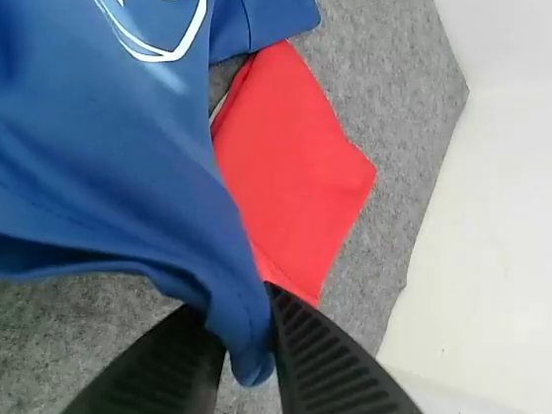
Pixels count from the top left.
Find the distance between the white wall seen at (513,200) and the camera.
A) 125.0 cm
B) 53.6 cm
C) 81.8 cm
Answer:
B)
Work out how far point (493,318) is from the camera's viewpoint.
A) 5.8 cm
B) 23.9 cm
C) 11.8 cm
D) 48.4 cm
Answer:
D)
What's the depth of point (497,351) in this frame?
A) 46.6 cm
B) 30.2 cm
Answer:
A)
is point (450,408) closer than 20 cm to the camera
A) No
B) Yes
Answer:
A)
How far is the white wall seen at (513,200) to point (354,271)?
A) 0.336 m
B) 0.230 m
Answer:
B)
